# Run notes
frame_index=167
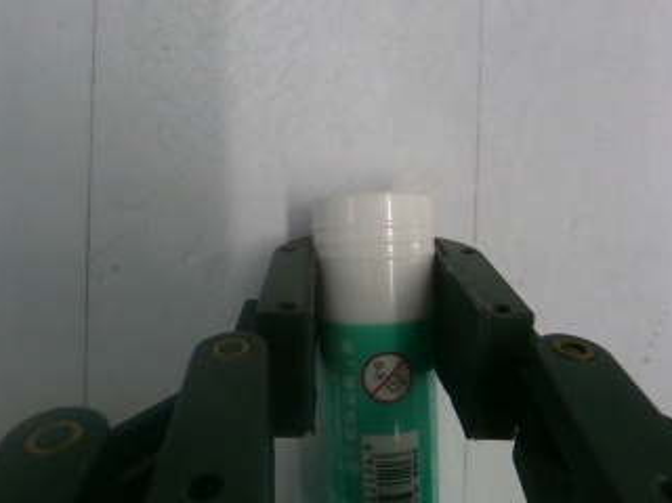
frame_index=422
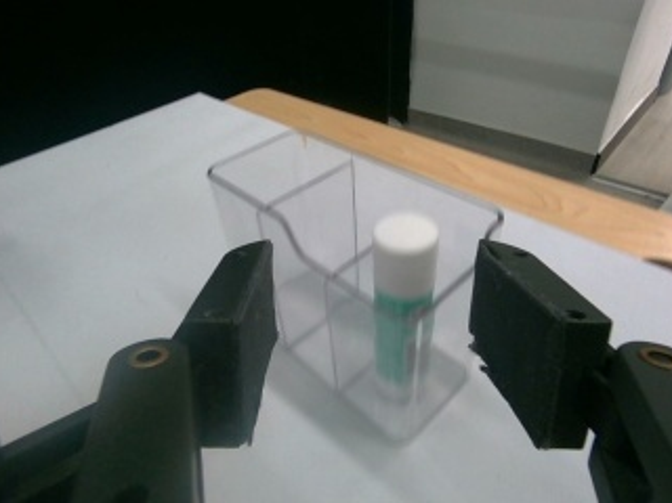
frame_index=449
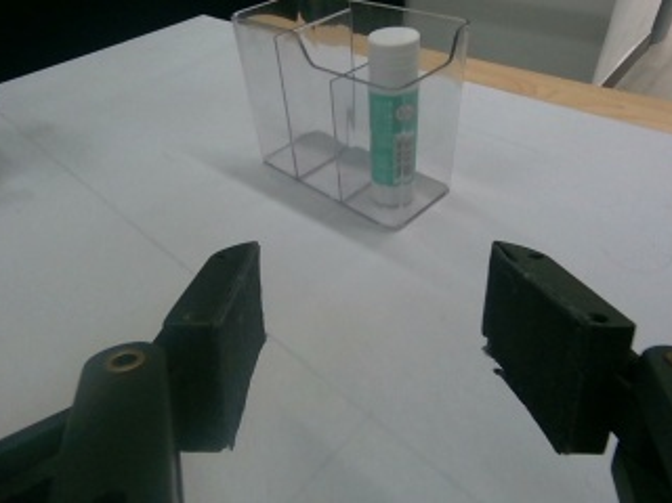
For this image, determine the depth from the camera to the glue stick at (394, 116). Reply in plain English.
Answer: 21.8cm or so.
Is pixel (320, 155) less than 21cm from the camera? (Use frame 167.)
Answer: Yep.
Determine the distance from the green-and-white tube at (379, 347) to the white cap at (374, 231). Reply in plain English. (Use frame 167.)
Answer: Around 2.2cm, point to point.
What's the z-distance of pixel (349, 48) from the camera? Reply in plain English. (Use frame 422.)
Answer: Estimated at 129.6cm.
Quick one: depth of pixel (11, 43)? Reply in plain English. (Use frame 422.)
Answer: Around 74.3cm.
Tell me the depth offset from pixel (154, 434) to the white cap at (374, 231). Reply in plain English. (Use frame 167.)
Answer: Around 2.1cm, I think.
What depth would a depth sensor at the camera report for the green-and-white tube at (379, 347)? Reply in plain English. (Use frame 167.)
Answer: Approximately 8.7cm.
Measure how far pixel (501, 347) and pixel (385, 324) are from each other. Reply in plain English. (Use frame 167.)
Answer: ~2.2cm
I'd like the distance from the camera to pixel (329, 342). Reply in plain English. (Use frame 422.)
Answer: 21.0cm or so.
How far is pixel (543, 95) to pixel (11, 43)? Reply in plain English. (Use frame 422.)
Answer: Somewhere around 149.3cm.
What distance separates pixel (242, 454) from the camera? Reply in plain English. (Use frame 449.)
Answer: Depth: 18.0cm.
